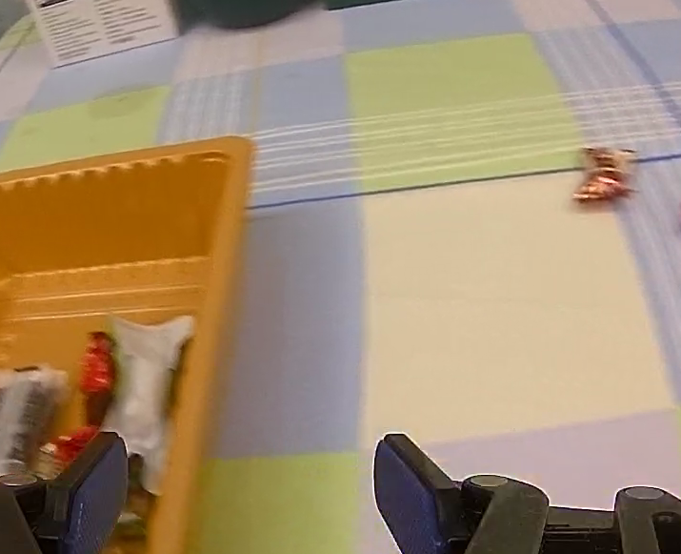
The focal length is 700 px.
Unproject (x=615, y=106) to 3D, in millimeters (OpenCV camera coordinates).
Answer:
(190, -115, 454)

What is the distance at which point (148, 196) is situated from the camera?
39.8cm

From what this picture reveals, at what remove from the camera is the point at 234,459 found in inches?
12.63

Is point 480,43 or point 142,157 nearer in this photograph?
point 142,157

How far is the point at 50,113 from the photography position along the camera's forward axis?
0.58 metres

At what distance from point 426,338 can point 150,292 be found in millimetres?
163

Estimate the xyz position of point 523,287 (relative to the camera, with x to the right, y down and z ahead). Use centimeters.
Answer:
(9.5, 0.5, 36.4)

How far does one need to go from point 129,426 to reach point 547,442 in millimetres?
186

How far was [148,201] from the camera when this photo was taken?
0.40 metres

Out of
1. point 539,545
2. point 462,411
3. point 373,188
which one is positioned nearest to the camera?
point 539,545

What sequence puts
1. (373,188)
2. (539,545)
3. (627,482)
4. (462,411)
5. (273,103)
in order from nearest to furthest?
(539,545)
(627,482)
(462,411)
(373,188)
(273,103)

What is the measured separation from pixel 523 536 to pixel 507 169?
370 mm

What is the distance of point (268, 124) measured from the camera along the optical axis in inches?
19.82

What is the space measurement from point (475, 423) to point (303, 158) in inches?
8.98

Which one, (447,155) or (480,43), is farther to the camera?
(480,43)

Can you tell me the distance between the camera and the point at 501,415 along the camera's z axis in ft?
1.03

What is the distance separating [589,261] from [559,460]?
0.12m

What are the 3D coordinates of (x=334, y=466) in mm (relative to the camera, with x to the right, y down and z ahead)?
(-2, 84, 310)

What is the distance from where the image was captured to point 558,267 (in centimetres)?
36.9

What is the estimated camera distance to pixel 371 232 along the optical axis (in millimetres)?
410

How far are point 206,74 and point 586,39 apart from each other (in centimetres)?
31.3

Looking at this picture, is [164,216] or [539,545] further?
[164,216]

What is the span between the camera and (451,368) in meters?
0.34
